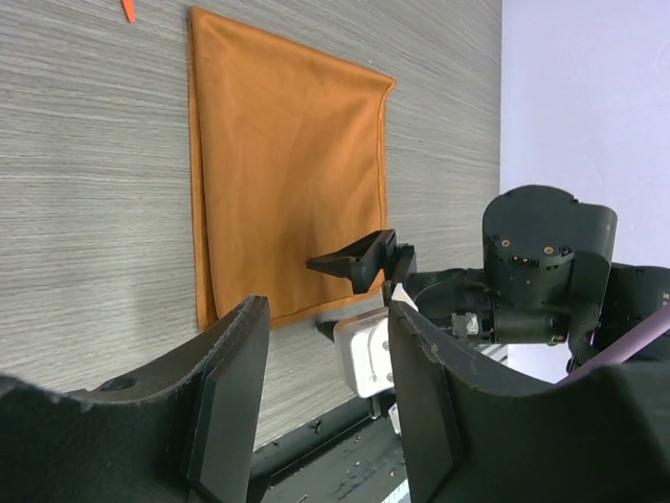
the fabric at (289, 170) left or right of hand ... left
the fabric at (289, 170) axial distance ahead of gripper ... 8.3 in
